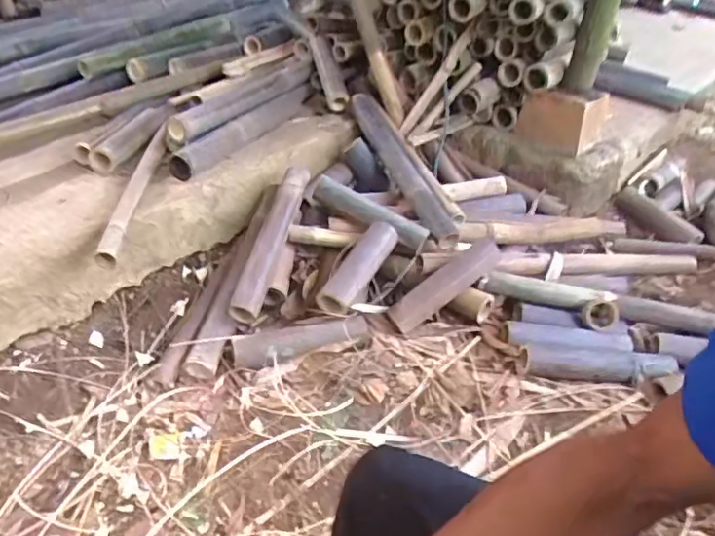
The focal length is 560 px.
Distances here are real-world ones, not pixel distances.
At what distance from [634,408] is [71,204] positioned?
1.377m

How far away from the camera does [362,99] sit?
176.2 centimetres

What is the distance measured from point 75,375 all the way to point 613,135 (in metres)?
1.867

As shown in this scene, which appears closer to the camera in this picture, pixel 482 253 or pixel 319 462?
pixel 319 462

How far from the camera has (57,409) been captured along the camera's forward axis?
113.0 centimetres

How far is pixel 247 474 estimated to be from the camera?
107.0cm

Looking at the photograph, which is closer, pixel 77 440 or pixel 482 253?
pixel 77 440

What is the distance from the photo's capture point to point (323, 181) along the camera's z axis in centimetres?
147.0

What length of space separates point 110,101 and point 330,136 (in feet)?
2.171

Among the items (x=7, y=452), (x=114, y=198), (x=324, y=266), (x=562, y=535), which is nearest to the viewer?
(x=562, y=535)

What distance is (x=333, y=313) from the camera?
135.1cm

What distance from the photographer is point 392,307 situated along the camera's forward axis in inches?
54.88

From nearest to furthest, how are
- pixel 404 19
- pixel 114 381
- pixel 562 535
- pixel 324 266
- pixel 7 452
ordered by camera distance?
pixel 562 535, pixel 7 452, pixel 114 381, pixel 324 266, pixel 404 19

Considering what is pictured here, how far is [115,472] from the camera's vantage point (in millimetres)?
1052

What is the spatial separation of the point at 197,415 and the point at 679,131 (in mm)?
2353

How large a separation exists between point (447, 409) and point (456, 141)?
1099 millimetres

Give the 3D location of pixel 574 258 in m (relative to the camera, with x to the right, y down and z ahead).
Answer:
(0.623, -0.027, 1.599)

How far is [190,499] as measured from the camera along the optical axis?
1.013 metres

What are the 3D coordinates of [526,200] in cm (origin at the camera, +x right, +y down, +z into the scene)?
(55.6, -22.3, 183.3)

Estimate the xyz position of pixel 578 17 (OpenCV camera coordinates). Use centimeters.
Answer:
(69.4, -78.9, 175.0)

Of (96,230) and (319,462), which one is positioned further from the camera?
(96,230)

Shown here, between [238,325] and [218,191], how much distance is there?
38.9 centimetres

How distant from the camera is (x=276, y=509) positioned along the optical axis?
1.007 meters
